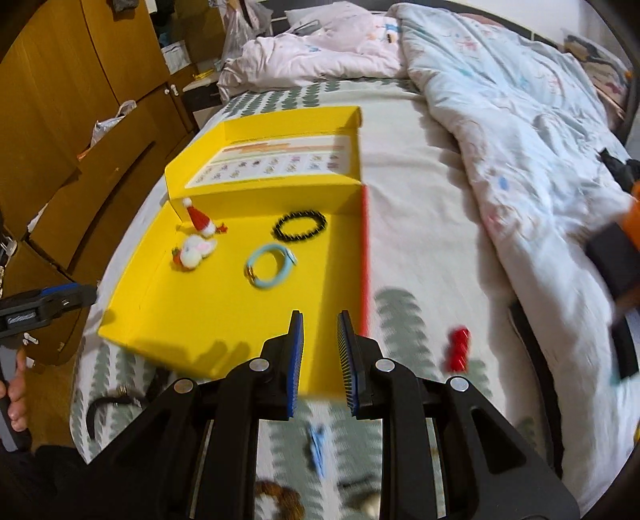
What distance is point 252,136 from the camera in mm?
512

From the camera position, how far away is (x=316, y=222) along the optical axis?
1.137ft

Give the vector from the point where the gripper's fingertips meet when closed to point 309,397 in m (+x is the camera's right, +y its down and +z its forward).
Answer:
(-0.007, 0.097, 0.081)

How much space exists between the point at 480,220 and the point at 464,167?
129mm

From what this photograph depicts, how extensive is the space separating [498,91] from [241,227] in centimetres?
90.2

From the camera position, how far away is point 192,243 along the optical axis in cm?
31.3

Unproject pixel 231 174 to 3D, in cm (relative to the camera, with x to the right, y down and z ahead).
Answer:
(-14.2, -13.8, 38.1)

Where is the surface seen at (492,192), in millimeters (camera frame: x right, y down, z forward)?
(254, -93, 282)

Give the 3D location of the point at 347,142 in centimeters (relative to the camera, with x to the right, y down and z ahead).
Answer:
(5.7, -21.2, 42.1)

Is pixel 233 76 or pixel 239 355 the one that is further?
pixel 233 76

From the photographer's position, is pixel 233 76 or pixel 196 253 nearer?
pixel 196 253

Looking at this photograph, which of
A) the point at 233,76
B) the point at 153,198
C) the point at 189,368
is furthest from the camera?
the point at 233,76

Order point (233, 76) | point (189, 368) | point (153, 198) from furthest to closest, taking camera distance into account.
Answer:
point (233, 76) > point (153, 198) > point (189, 368)

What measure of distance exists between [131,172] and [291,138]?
935 mm

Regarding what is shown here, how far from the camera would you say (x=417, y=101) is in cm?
56.1

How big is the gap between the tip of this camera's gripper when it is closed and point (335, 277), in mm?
161

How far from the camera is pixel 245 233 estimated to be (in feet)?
1.171

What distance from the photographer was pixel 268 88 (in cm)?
71.5

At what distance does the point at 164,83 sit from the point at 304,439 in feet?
5.910

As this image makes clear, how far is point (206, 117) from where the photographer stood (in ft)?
4.398

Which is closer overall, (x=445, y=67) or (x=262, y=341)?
(x=262, y=341)

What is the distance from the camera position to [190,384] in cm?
6.6

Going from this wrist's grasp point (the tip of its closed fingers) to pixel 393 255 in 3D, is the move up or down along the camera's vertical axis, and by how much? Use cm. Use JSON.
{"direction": "up", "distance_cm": 3.8}

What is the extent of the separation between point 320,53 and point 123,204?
1049 millimetres

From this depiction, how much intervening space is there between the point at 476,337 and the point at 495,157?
281 mm

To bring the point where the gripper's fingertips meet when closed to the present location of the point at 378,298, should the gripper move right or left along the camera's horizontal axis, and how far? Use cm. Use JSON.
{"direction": "right", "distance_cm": 6.8}

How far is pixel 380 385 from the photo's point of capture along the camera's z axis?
0.072 meters
